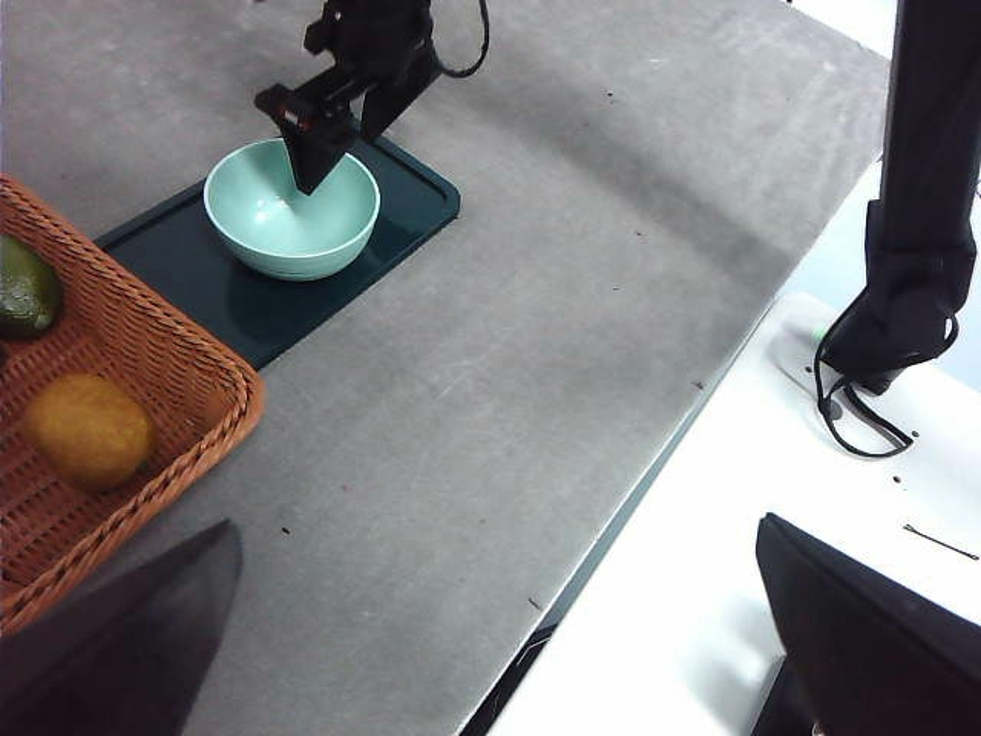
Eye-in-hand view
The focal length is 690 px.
To centre the green fruit near [28, 282] by extending the frame, which side should I extend, right or left?
Answer:
left
From the point of view of a person staring straight into this camera, is the wicker basket near [117, 330] toward their left or right?
Answer:
right
With pixel x increasing to the right, is the green fruit near [28, 282]'s x-coordinate minus the image centre's x negative or positive?
Answer:
negative
